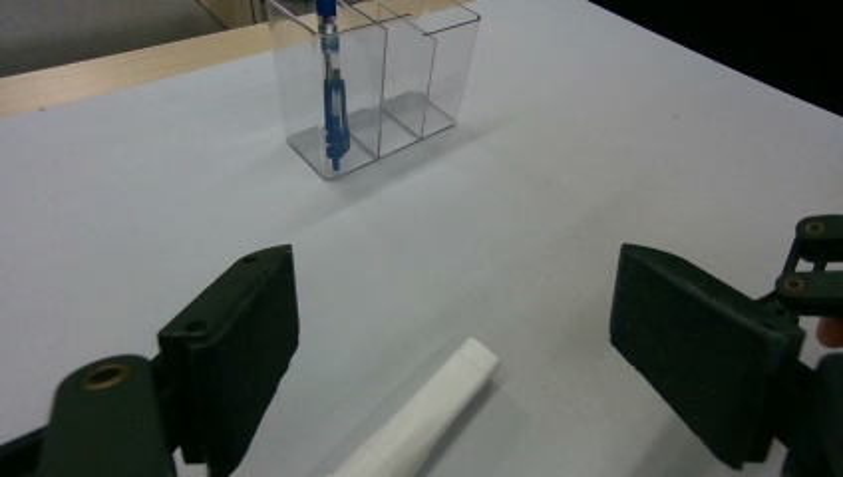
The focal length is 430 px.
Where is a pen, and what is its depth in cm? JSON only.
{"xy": [338, 136], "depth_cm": 27.0}
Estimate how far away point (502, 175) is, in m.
0.32
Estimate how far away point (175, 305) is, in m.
0.22
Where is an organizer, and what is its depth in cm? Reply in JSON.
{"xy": [402, 50], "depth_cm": 25.7}
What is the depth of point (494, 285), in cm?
25.4
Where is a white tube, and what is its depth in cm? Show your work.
Position in the image: (390, 456)
Edge pixels: (404, 405), (436, 438)
Span in pixels = sqrt((436 - 404)^2 + (438 - 405)^2) = 46 px
Actual span ≈ 1.8 cm
Depth = focal length * actual span / span in pixels = 430 * 1.8 / 46 = 16.8 cm
